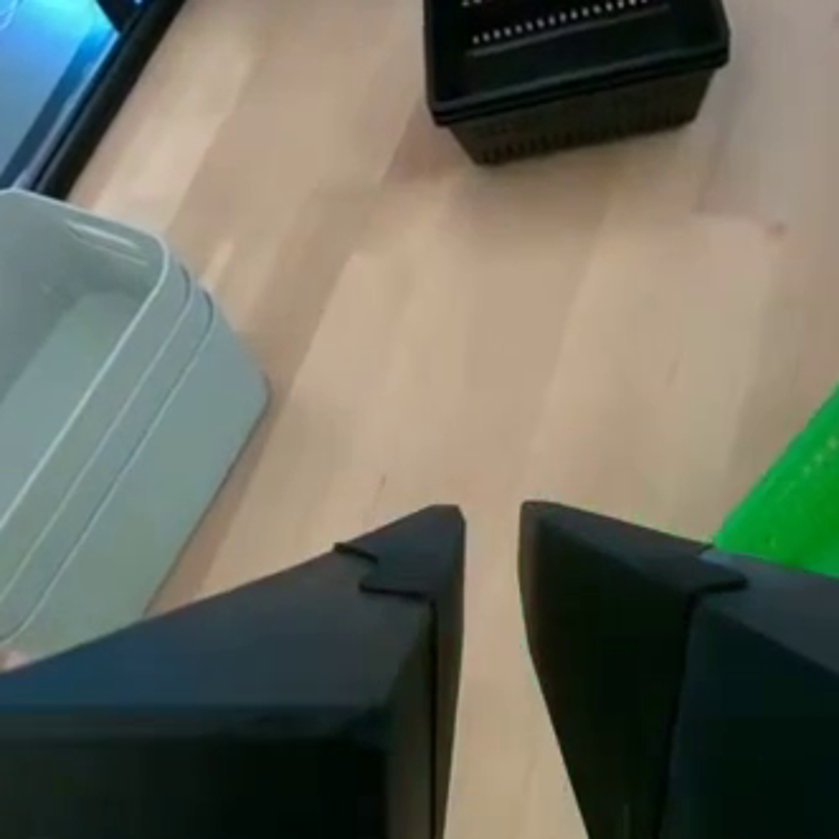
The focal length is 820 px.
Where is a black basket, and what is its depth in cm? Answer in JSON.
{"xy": [576, 31], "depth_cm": 52.2}
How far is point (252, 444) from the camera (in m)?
0.464
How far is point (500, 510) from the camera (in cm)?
41.5
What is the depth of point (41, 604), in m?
0.355
